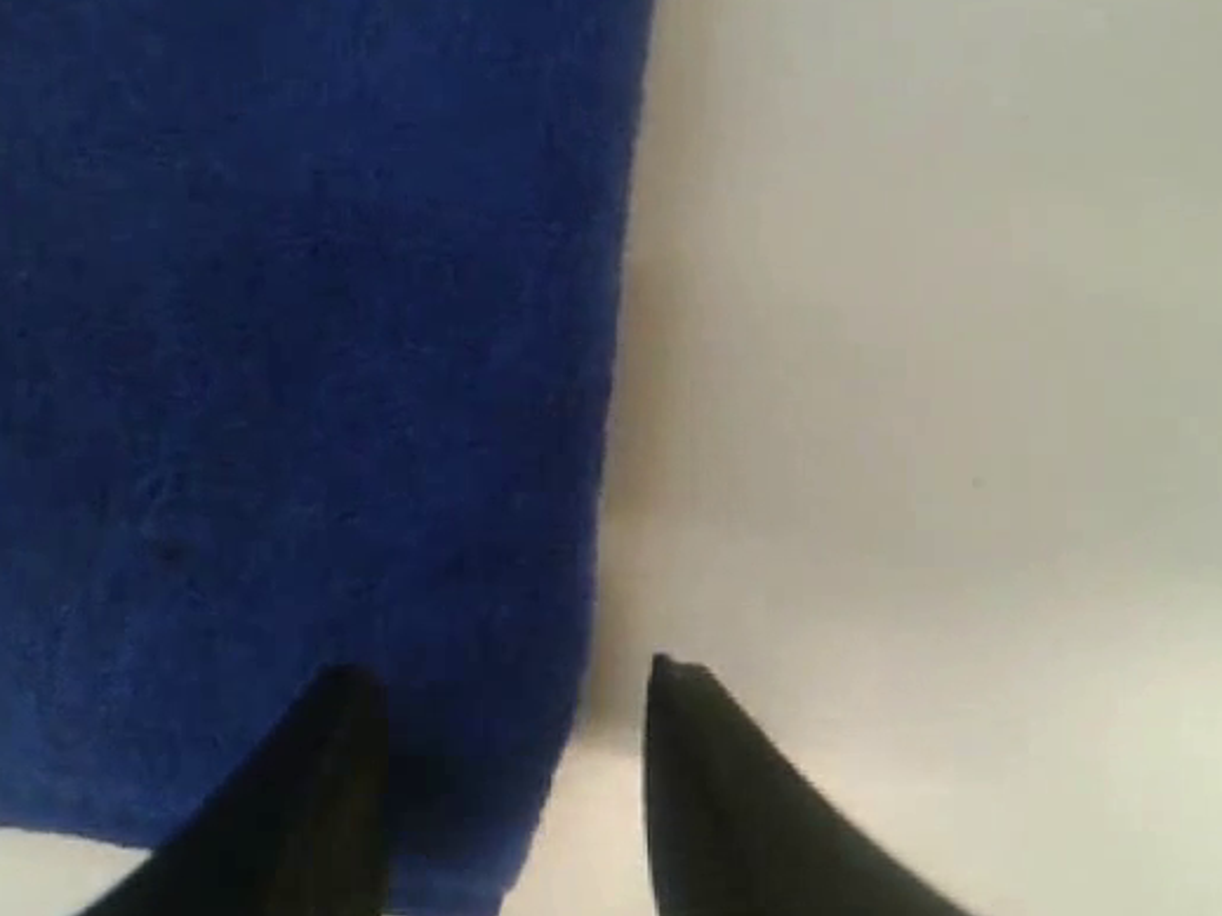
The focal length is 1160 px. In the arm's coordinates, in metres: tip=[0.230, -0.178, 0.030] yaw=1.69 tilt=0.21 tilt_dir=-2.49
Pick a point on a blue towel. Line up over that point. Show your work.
Blue towel: at (184, 257)
Where the gripper would land: (517, 731)
Gap right in the picture ≈ -0.034 m
Gap up in the picture ≈ 0.049 m
Picture right, in the arm's axes = (cos(yaw), sin(yaw)) = (cos(1.69), sin(1.69)) = (-0.119, 0.993)
Picture up, in the arm's axes = (-sin(yaw), cos(yaw)) = (-0.993, -0.119)
Move = gap right × picture right + gap up × picture up = -0.034 × (-0.119, 0.993) + 0.049 × (-0.993, -0.119) = (-0.045, -0.040) m
New position = tip + move = (0.230, -0.178) + (-0.045, -0.040) = (0.185, -0.218) m
Length of the move = √((-0.045)² + (-0.040)²) = 0.060 m
Lined up before moving (within 0.02 m)? 0.060 ≥ 0.02, so no
